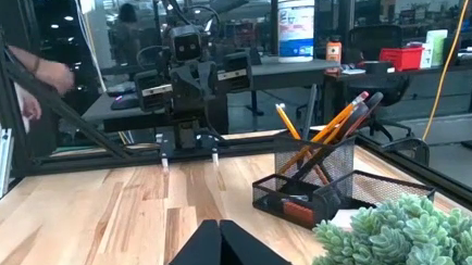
1. If you want to line up with the plant at (420, 256), is it a left or a right move?
1: left
2: right
2
2. Estimate how much forward motion is left before the fingertips draw even with the plant at (420, 256).
1: 2.1 centimeters
2: 5.7 centimeters
3: 1.3 centimeters
4: 3.5 centimeters
2
3. wrist cam says up or down from the gripper's centerline for the plant at (420, 256)?
1: down
2: up
1
